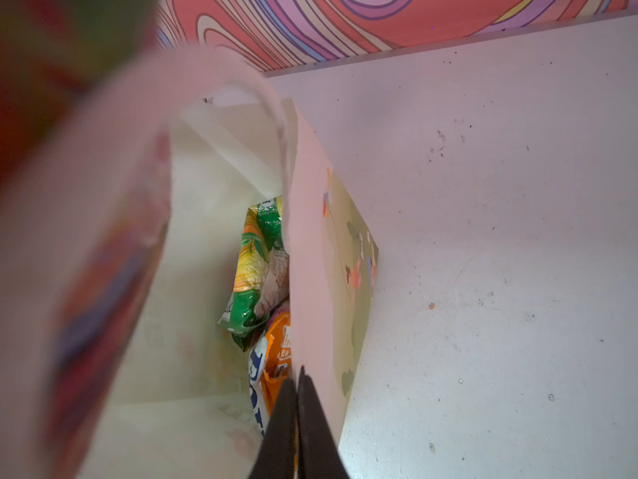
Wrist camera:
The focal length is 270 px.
Depth estimate for the orange pouch at pixel (276, 344), please. I need it in cm.
~18.0 cm.
Depth estimate for the spot at (455, 107), please. I need it in cm.
~41.9 cm.
Depth estimate for the spot at (247, 61), please. I need it in cm.
~54.7 cm.
Depth estimate for the spot at (445, 412), please. I need it in cm.
~30.6 cm.
Depth estimate for the spot at (424, 359), please. I need it in cm.
~32.5 cm.
